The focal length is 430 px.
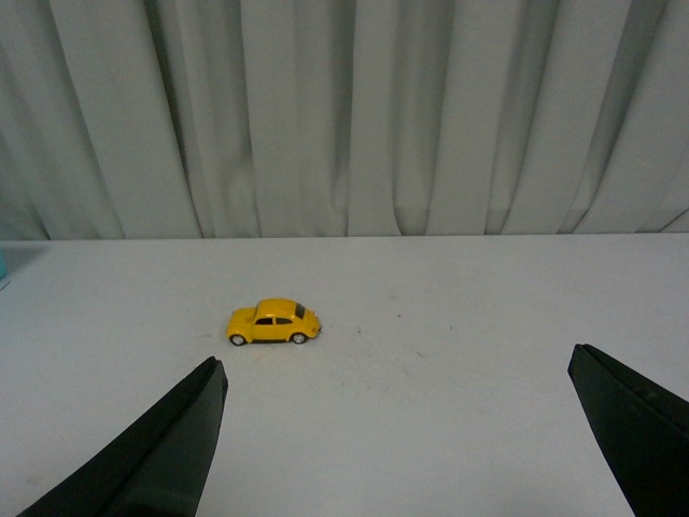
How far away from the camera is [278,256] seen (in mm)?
687

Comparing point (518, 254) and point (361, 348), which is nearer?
point (361, 348)

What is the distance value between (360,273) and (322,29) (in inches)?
12.93

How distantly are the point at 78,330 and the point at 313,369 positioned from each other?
0.305m

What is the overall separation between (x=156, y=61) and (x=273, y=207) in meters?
0.245

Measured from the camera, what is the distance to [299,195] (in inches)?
25.45

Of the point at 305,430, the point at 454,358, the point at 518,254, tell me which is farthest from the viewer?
the point at 518,254

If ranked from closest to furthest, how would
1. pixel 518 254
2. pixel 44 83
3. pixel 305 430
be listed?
pixel 305 430, pixel 44 83, pixel 518 254

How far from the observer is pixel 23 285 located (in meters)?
0.623

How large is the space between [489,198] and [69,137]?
24.45 inches

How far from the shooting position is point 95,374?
45.9 cm

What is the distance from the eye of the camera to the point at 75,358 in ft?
1.576

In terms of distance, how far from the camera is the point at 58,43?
532 millimetres

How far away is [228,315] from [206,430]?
471 mm

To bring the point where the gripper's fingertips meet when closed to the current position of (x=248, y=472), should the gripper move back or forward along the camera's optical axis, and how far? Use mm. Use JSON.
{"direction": "forward", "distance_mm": 257}

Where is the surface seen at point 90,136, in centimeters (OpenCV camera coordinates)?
(-35.2, -17.7, 58.9)

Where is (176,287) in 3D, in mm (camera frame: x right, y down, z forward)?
(-242, 33, 613)

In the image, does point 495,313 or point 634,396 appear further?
point 495,313

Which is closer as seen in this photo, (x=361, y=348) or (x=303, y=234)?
(x=361, y=348)

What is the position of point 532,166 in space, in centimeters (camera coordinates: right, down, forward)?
(27.3, -14.2, 62.1)

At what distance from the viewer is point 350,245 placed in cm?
71.5

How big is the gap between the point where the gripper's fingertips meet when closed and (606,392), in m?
0.048

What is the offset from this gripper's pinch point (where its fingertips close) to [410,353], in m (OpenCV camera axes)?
(0.065, 0.078, 0.378)

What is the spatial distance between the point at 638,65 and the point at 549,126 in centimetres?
13.2

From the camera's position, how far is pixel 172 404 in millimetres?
81

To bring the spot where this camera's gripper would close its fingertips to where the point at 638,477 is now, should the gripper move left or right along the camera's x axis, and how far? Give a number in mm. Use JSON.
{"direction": "right", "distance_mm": 48}

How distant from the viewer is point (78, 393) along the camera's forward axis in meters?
0.436
